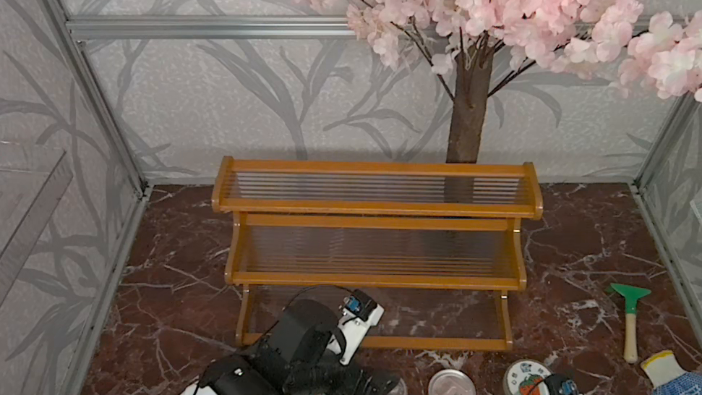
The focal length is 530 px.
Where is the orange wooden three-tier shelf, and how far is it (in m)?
(436, 245), 1.130 m
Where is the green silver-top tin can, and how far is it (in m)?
(451, 392), 0.854 m
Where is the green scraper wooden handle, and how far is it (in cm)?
(632, 296), 99.9 cm
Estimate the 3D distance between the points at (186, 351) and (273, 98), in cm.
52.8
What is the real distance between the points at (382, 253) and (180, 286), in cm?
41.1
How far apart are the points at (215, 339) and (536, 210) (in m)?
0.609
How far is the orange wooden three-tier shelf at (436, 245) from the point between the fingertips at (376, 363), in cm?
39.9
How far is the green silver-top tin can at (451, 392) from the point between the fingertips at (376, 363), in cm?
15.1
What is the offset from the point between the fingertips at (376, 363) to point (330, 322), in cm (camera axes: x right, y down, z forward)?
-5.7, -9.1, -16.7
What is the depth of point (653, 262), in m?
1.095
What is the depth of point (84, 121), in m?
1.066
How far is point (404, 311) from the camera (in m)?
1.020
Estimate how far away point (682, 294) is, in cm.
108.3
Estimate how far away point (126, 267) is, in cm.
109.3
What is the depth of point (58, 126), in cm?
98.3
